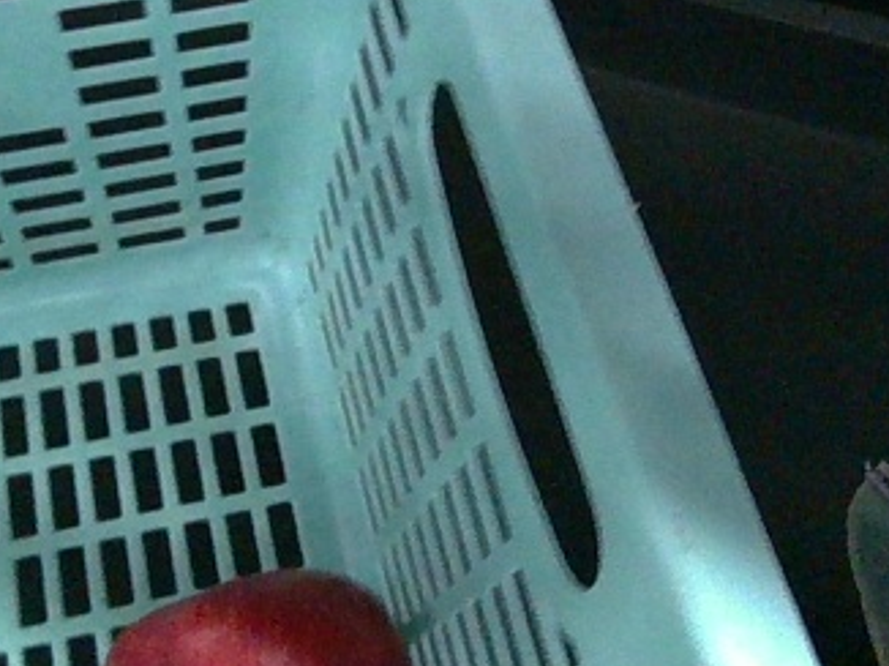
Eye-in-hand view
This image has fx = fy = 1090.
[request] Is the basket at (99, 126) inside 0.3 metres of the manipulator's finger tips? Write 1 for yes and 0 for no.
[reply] 1
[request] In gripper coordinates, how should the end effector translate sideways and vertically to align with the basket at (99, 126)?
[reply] left 0.072 metres and down 0.059 metres
